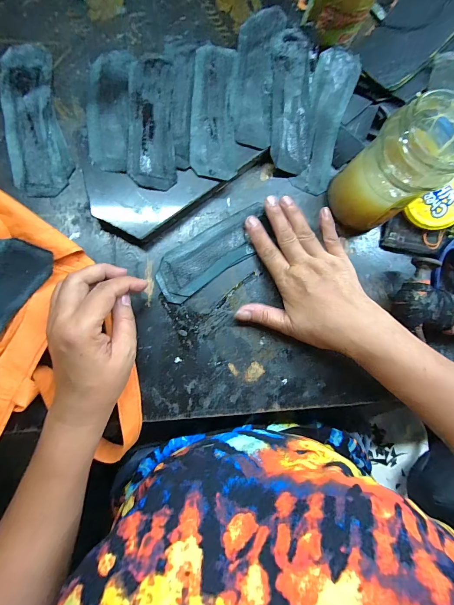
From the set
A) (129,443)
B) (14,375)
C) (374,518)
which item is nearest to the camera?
(374,518)

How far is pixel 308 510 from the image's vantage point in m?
0.201

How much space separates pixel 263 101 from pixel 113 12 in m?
0.207

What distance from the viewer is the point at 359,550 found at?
173mm

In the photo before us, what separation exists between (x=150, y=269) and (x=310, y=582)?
27.8 centimetres

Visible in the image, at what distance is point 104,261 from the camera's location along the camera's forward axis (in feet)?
1.043

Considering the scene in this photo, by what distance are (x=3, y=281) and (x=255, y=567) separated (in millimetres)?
306

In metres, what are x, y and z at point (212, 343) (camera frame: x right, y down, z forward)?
(-0.015, 0.044, 0.323)

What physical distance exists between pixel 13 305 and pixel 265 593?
0.303 m

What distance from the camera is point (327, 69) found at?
1.097 ft

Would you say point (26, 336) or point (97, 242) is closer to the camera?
point (26, 336)

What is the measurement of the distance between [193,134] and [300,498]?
345mm

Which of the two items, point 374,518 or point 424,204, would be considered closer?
point 374,518

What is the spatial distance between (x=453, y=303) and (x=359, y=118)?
0.763 feet

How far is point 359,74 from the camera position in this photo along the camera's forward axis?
33.9cm

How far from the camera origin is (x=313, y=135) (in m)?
0.348

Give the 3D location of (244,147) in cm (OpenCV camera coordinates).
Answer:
(1.9, -16.9, 32.8)

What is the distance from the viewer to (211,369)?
32.0cm

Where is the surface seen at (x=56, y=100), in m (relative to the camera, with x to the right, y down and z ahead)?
(-0.185, -0.220, 0.326)

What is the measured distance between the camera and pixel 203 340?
1.058 feet

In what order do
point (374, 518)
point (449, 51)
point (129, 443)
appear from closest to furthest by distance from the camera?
point (374, 518)
point (129, 443)
point (449, 51)

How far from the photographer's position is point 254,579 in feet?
0.563
